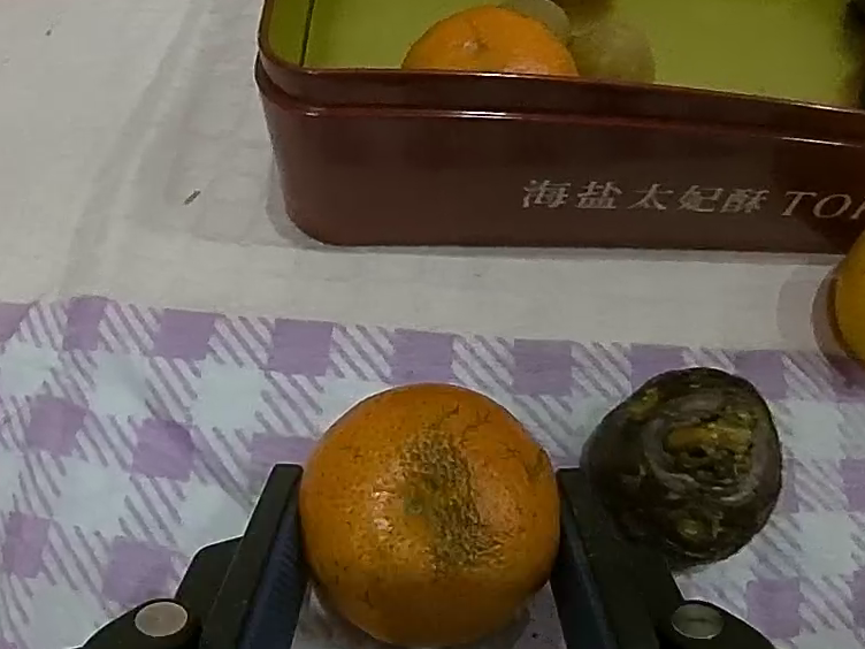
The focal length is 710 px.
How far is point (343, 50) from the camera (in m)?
0.194
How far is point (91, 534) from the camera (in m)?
0.125
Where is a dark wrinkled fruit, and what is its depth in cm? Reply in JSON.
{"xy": [681, 464], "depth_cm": 11.5}
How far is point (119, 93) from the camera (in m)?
0.185
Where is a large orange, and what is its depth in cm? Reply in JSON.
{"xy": [425, 489], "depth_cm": 9.7}
